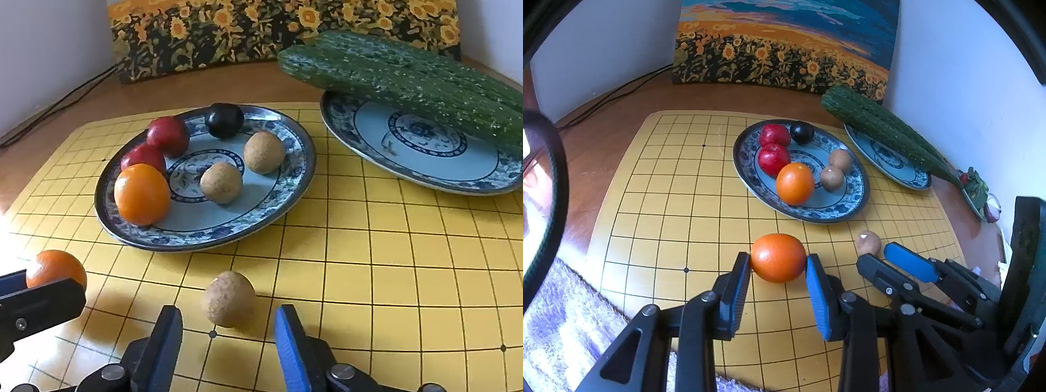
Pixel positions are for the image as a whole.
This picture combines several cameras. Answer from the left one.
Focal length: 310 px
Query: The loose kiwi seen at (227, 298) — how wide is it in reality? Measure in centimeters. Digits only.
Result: 2.2
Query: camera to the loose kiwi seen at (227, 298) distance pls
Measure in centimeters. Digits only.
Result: 12.2
